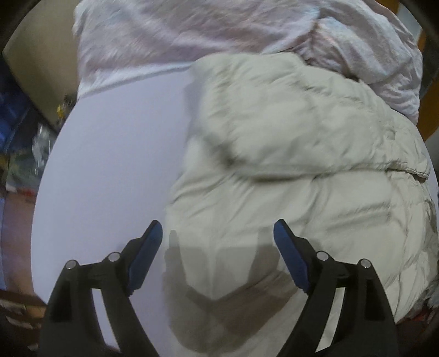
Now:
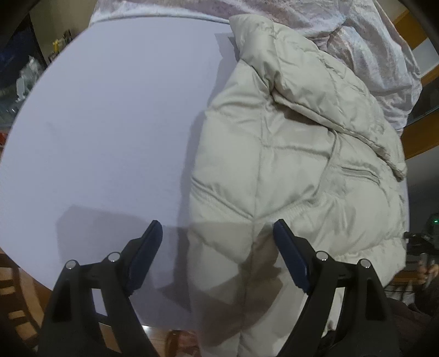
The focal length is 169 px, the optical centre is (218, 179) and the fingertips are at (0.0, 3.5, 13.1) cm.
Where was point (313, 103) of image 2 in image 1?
[281, 161]
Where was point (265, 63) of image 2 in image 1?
[211, 135]
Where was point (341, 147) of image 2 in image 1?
[328, 199]
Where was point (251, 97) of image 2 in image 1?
[205, 179]
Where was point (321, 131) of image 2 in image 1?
[301, 187]
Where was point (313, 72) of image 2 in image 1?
[280, 114]
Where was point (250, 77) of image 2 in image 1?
[202, 155]
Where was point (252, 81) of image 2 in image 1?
[206, 157]
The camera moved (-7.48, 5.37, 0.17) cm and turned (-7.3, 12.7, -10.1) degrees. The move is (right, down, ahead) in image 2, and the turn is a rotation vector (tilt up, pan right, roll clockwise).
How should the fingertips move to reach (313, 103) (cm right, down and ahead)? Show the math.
Match in image 1: (281, 161)
Lens distortion: too large to triangulate
Depth by eye: about 15.3 cm
Right of the camera: about 10.5 cm
Down from the camera: about -8.4 cm
Offset = (right, down, depth) - fingertips = (10.5, -8.4, 15.3) - (0.0, 3.5, 13.1) = (10.5, -11.9, 2.2) cm
Would the fingertips close on that exact spot? no
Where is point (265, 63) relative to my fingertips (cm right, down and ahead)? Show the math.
Match in image 1: (211, 135)
Lens distortion: too large to triangulate
Depth by eye: about 14.3 cm
Right of the camera: about 4.9 cm
Down from the camera: about -12.1 cm
Offset = (right, down, depth) - fingertips = (4.9, -12.1, 14.3) - (0.0, 3.5, 13.1) = (4.9, -15.6, 1.2) cm
Would the fingertips close on that exact spot? no
